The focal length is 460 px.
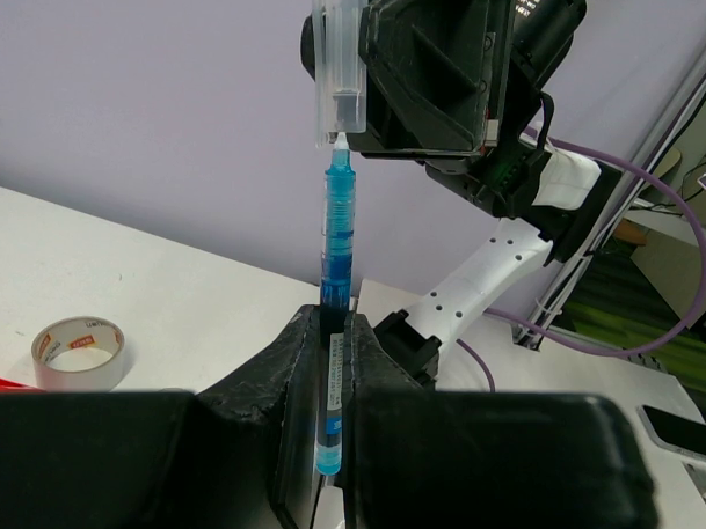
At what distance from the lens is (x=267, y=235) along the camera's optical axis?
30.50 inches

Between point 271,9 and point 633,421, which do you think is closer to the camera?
point 271,9

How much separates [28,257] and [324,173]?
17.14 inches

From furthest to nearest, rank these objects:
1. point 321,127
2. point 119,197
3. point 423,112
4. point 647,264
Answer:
point 647,264 > point 119,197 > point 423,112 > point 321,127

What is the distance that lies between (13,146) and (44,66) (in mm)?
163

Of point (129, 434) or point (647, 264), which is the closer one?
point (129, 434)

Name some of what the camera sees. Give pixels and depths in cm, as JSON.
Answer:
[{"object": "blue pen", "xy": [337, 227], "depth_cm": 13.2}]

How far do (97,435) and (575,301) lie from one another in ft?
10.384

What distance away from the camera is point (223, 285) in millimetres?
696

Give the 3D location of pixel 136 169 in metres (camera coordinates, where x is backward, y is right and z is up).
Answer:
(-0.742, -0.355, 0.156)

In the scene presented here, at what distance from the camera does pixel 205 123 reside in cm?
68.8

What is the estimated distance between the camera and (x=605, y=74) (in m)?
0.578

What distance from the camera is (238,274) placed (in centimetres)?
72.9

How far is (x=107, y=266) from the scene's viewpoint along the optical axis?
656 millimetres

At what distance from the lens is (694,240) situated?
0.662 meters

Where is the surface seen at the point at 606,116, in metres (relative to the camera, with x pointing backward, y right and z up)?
(-0.602, 0.337, 0.197)

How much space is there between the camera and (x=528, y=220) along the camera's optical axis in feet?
1.698

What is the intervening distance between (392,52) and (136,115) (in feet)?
2.242
